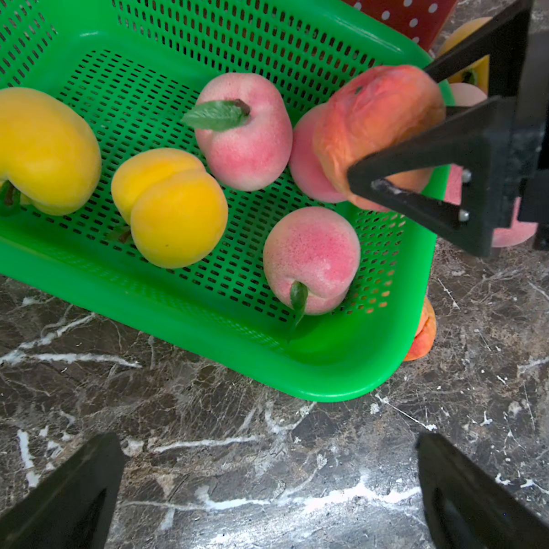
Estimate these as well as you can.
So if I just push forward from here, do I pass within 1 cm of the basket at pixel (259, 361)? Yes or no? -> No.
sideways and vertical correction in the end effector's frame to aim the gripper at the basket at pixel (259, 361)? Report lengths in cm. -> Left: 0.4 cm and down: 2.9 cm.
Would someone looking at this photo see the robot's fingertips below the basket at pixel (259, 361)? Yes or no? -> Yes.
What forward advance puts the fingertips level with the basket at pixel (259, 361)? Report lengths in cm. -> Around 6.9 cm.
